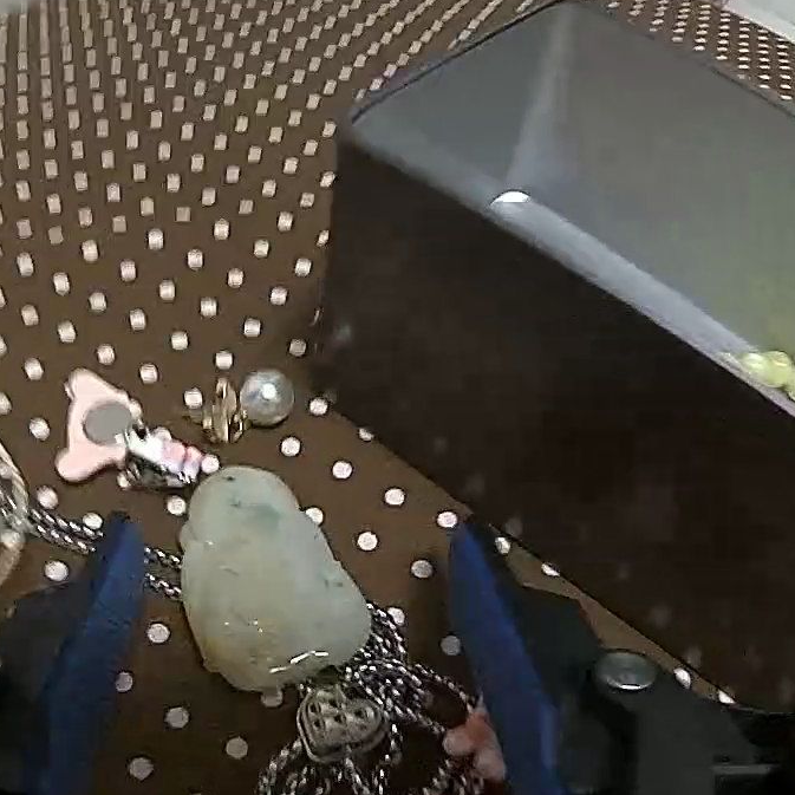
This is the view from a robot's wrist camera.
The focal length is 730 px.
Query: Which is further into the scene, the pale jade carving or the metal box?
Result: pale jade carving
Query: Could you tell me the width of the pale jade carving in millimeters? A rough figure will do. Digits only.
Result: 28
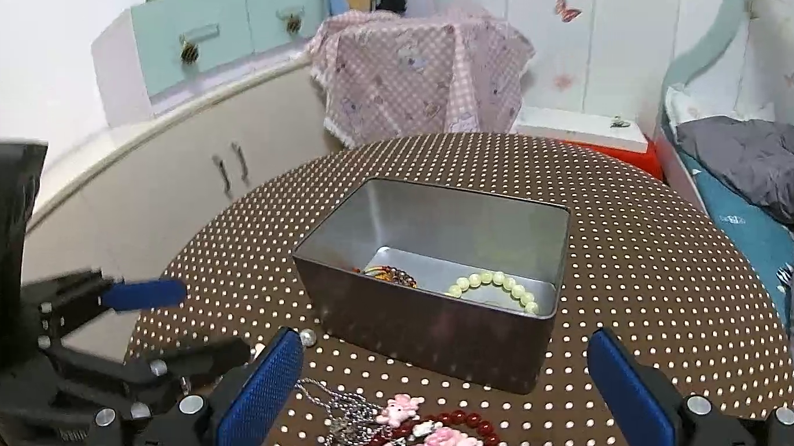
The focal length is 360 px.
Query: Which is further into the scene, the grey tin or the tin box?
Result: grey tin
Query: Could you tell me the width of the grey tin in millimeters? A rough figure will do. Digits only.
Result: 115
